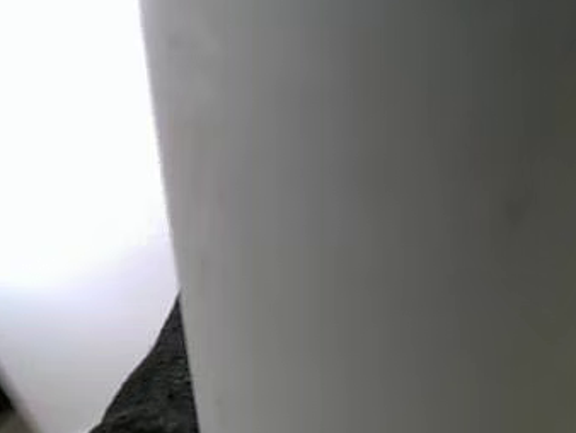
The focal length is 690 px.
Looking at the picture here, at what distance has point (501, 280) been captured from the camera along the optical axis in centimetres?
4.9

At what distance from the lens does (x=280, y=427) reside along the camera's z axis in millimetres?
61

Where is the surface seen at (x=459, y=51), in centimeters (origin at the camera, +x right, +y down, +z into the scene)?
(1.1, -1.1, 4.5)

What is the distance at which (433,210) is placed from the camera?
0.048m

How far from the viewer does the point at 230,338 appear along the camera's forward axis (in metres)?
0.062

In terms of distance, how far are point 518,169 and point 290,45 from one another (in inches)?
0.71

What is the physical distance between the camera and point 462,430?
55 millimetres

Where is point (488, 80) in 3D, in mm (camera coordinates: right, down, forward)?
(13, -9, 45)

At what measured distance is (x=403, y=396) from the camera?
0.180 ft

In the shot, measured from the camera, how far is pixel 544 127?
0.045 metres

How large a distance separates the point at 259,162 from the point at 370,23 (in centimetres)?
1.4

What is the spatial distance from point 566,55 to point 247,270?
2.9cm

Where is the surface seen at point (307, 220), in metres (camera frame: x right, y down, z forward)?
(0.002, 0.000, 0.052)

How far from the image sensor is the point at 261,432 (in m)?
0.062

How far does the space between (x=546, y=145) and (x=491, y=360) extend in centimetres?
1.7

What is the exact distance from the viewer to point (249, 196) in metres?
0.055
